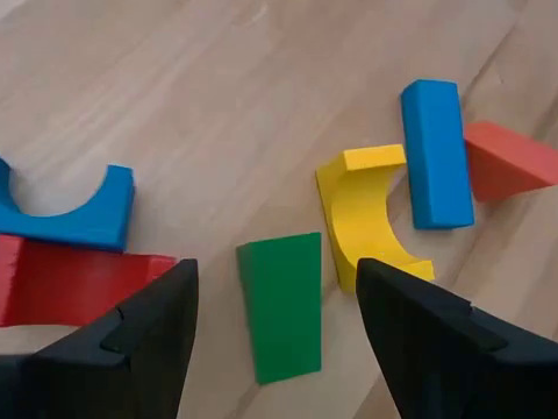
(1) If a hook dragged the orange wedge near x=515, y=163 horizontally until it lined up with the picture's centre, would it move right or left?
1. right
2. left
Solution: 2. left
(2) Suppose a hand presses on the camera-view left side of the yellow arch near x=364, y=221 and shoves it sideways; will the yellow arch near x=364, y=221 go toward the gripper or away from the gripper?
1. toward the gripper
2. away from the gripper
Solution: 2. away from the gripper
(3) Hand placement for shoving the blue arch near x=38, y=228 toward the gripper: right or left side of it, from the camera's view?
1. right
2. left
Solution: 2. left
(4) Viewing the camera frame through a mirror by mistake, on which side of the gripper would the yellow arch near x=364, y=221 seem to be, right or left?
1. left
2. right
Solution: 1. left
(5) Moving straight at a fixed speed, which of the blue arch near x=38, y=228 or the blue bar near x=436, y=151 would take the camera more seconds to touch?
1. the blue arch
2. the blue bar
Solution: 2. the blue bar
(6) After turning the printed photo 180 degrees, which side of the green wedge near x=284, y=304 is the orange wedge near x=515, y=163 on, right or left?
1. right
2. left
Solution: 2. left
